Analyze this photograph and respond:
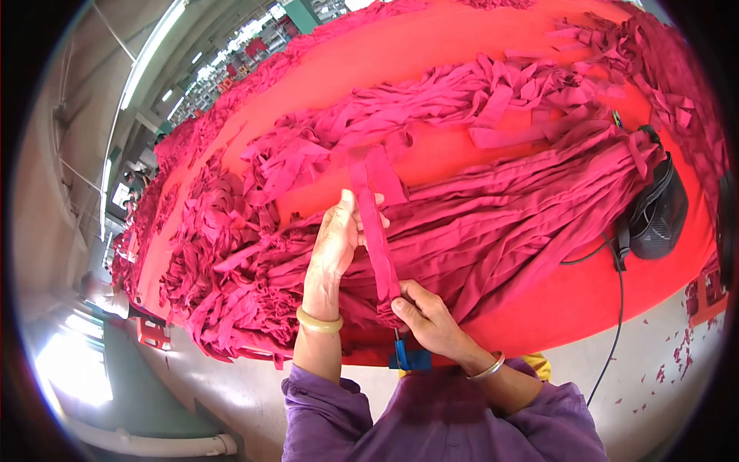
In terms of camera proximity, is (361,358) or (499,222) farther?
(361,358)

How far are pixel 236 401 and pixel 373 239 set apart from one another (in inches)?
79.26

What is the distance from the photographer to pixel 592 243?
0.28m

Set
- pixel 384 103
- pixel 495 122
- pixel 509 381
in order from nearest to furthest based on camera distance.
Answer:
pixel 509 381, pixel 495 122, pixel 384 103

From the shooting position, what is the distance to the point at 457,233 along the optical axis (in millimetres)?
346

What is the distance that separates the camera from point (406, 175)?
487mm

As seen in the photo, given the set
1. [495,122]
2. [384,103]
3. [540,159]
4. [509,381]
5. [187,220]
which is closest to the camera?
[509,381]

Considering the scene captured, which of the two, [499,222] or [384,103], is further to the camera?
[384,103]

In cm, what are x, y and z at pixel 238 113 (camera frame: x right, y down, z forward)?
(-97.3, -83.1, 133.4)

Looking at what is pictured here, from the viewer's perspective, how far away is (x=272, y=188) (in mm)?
598

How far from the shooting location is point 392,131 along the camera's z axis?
0.54m

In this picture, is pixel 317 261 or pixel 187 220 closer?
pixel 317 261

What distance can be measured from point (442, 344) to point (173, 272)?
987 millimetres

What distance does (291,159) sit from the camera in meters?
0.59

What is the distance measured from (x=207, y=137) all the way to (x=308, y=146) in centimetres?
154.1

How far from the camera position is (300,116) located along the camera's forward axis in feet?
2.33

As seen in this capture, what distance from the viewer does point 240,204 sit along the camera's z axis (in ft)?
2.18

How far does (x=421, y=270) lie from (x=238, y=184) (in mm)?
734

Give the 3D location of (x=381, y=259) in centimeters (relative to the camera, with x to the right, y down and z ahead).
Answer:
(0.8, 3.4, 28.1)

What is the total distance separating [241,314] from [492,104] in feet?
2.41

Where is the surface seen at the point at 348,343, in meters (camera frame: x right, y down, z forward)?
(-0.047, 0.196, 0.375)

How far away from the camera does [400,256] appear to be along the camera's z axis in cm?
36.2

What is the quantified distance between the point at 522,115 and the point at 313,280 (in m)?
0.54
